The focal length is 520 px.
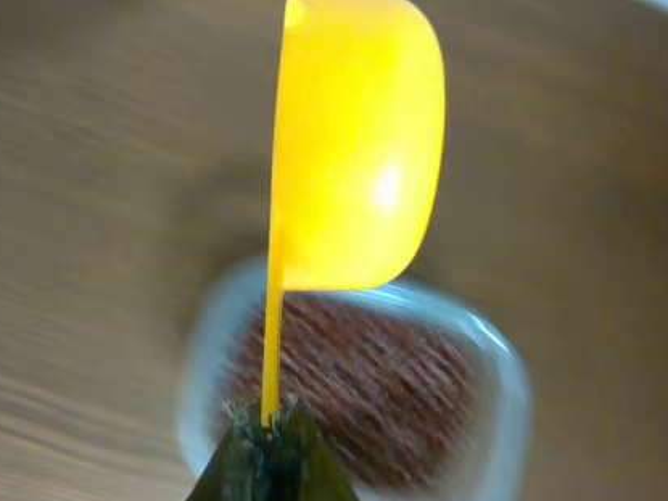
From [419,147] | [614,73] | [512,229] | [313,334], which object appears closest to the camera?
[419,147]

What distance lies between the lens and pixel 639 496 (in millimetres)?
379

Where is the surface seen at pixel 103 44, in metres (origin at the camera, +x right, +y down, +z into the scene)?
(-0.141, -0.126, 0.303)

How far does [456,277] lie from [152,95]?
0.227 metres

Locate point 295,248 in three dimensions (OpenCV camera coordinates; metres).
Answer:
(-0.008, 0.000, 0.101)

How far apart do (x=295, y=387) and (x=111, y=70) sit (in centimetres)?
21.7

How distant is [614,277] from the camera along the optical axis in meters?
0.393

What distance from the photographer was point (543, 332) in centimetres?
37.1

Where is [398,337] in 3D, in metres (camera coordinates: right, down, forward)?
(0.034, 0.047, 0.288)

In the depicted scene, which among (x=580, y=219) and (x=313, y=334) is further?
(x=580, y=219)

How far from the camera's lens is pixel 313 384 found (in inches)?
10.74

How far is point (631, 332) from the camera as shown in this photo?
0.392 m

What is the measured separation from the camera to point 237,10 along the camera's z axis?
0.331m

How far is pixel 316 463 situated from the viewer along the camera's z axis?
0.228ft

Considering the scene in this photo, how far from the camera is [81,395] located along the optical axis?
280mm

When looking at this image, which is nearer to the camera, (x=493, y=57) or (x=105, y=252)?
(x=105, y=252)

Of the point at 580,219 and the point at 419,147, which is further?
the point at 580,219

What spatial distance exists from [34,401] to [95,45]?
0.693 feet

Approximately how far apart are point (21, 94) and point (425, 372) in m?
0.280

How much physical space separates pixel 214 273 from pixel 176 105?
0.349 feet

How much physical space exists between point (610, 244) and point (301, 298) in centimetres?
24.8

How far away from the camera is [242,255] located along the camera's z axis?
0.316 metres

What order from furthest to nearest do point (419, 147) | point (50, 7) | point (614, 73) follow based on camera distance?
1. point (614, 73)
2. point (50, 7)
3. point (419, 147)
